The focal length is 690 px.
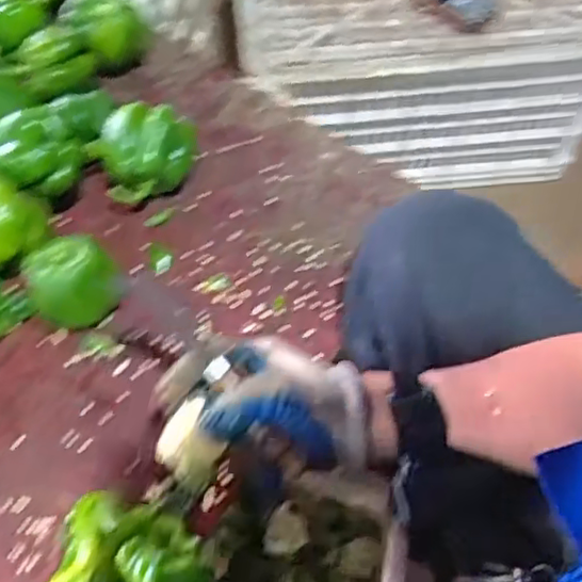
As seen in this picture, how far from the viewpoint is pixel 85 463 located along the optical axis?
567 millimetres

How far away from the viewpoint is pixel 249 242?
0.649 metres

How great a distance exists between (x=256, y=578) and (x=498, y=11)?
0.692m

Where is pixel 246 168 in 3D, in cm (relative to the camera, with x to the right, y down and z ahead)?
(-4.4, -12.3, 68.3)

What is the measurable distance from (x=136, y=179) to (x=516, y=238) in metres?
0.340

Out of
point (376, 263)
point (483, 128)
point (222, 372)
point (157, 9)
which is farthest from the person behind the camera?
point (483, 128)

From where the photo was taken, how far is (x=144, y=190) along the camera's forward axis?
2.057 feet

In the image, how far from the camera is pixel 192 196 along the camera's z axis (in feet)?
2.182

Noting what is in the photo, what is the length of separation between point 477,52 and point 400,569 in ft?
1.925

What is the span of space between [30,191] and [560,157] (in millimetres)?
756

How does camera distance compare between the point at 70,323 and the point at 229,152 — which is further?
the point at 229,152

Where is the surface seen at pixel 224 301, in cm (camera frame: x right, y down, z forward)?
(-6.0, 0.9, 62.4)

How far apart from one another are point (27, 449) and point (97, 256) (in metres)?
0.163

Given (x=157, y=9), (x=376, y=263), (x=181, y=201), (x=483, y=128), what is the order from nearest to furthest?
(x=376, y=263), (x=181, y=201), (x=157, y=9), (x=483, y=128)

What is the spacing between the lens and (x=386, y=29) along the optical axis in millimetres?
832

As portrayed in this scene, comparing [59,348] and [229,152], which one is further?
[229,152]

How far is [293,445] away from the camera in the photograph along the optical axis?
46.8 centimetres

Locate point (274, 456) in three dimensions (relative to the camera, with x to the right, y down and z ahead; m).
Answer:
(-0.011, 0.110, 0.471)

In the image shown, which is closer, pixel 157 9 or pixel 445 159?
pixel 157 9

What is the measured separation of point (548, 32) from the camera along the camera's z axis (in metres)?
0.829

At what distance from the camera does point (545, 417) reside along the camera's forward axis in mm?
438

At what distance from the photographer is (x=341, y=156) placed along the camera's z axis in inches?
27.09

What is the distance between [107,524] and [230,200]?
0.342 m
